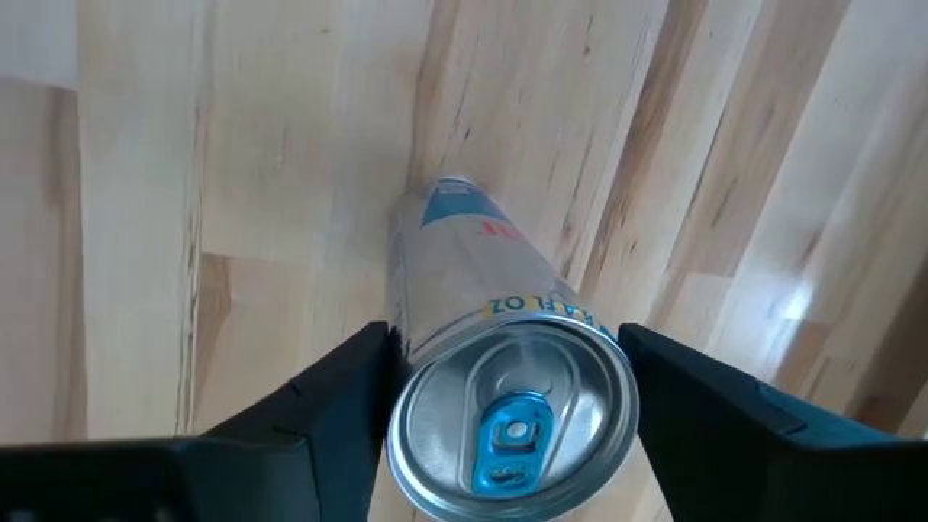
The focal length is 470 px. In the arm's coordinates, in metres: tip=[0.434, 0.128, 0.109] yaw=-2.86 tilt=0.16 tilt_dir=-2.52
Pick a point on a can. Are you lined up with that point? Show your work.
Can: at (514, 419)
Going straight down, the gripper lands at: (518, 343)
Gap right in the image ~ -0.006 m
Gap up in the image ~ -0.005 m
Image right, in the arm's axes = (cos(yaw), sin(yaw)) = (cos(-2.86), sin(-2.86)) = (-0.961, -0.278)
Image up, in the arm's axes = (-sin(yaw), cos(yaw)) = (0.278, -0.961)
Move = gap right * image right + gap up * image up = -0.006 * (-0.961, -0.278) + (-0.005) * (0.278, -0.961) = (0.004, 0.006) m
New position = tip + move = (0.434, 0.128) + (0.004, 0.006) = (0.438, 0.134) m
Length of the move = sqrt(0.004**2 + 0.006**2) = 0.007 m
Lined up (within 0.02 m)? 0.007 < 0.02, so yes
